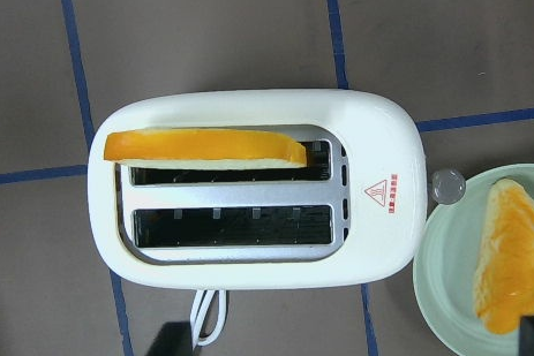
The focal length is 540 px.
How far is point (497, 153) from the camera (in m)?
0.501
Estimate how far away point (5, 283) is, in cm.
54.0
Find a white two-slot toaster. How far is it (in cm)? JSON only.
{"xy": [339, 221], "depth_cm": 34.7}
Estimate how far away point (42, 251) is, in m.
0.533
